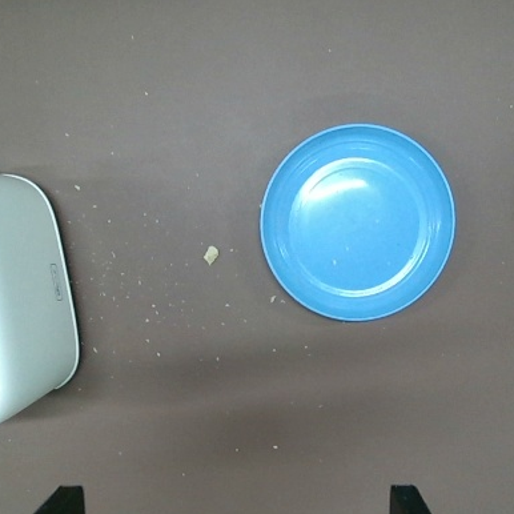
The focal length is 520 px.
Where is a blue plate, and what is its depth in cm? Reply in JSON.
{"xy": [357, 208], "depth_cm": 53.9}
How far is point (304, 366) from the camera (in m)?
0.570
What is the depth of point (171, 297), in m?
0.560
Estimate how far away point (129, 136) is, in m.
0.537
